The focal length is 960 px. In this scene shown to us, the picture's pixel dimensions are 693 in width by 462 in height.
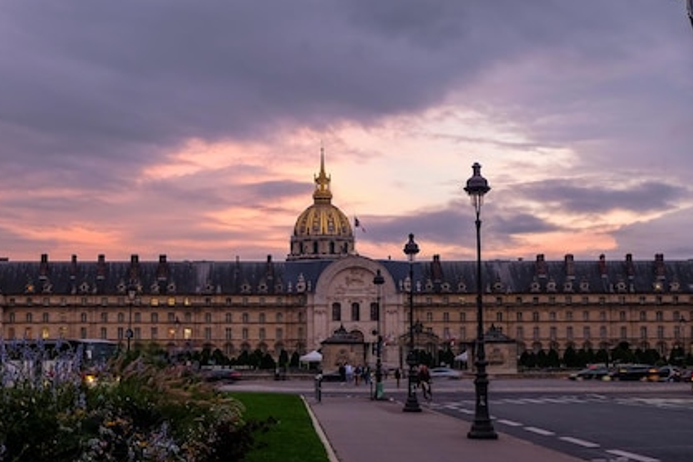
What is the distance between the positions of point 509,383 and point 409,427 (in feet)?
157

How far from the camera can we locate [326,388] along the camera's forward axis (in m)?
64.6

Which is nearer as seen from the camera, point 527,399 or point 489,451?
point 489,451

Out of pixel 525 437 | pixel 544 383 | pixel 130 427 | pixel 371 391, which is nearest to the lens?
pixel 130 427

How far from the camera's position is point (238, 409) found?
18.4 m

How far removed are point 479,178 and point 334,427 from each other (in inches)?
319

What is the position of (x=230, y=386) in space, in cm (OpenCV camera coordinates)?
(-815, 1089, 6689)

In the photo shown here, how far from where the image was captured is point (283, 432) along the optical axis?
77.0ft

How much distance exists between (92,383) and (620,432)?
660 inches

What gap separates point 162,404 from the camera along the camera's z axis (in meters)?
12.9

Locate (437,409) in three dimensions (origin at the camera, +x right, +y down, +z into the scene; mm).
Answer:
(3644, 7149, 38528)

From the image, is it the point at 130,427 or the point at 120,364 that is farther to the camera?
the point at 120,364

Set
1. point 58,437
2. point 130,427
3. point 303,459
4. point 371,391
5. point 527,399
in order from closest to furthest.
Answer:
point 58,437 < point 130,427 < point 303,459 < point 527,399 < point 371,391

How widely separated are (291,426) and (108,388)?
46.8 feet

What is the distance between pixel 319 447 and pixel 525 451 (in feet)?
14.5

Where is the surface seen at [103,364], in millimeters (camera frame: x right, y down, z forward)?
(-3804, 2099, 14904)

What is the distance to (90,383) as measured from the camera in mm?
12737

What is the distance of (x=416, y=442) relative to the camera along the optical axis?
74.1 ft

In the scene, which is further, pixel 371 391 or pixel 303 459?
pixel 371 391

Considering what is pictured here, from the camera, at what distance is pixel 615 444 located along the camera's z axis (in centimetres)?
2215

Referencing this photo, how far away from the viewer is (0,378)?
8653mm

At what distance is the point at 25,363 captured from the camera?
10.0 meters

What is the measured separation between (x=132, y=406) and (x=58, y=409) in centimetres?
376
